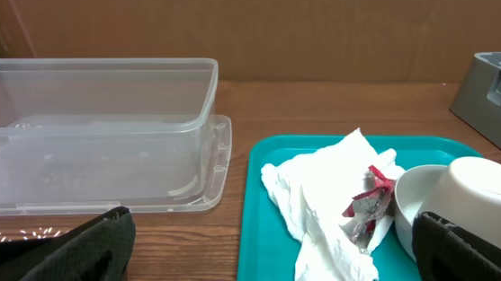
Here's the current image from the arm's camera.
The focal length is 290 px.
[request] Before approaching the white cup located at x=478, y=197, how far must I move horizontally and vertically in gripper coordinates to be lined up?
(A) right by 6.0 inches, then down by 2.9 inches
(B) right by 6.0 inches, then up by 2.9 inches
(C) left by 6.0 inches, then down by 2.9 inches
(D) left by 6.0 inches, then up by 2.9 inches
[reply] A
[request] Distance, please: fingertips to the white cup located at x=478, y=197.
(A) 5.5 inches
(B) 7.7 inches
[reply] B
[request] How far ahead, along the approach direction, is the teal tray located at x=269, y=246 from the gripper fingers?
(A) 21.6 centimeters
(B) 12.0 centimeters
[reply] B
